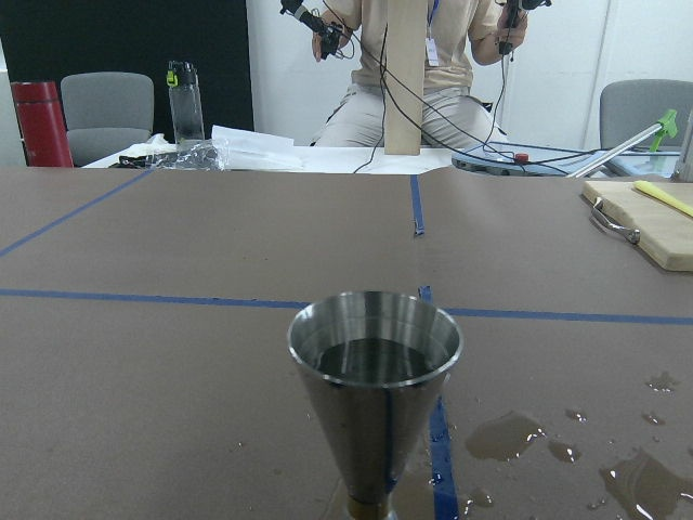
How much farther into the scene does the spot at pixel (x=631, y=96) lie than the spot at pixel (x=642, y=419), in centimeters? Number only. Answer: 162.9
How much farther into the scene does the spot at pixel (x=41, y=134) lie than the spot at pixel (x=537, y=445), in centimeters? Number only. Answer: 56.5
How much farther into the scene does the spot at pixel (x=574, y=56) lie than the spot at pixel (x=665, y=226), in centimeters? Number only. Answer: 190.8
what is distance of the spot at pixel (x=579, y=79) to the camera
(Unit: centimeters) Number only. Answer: 244.3
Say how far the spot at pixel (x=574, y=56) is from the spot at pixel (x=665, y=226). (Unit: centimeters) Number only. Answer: 226.8
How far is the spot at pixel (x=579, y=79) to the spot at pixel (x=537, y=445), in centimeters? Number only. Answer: 261.1
